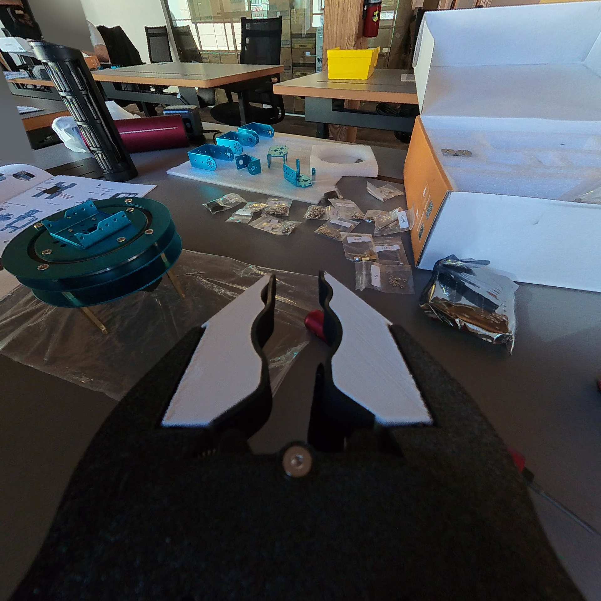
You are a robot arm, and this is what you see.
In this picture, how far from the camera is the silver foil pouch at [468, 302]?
22.1 centimetres.
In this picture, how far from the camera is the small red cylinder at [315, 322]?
21.4 centimetres.
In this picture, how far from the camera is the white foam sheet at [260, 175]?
45.7 centimetres.
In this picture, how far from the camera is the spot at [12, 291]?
26.8 centimetres.
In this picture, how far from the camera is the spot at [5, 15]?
251.4 centimetres.
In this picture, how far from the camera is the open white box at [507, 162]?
31.2 centimetres.
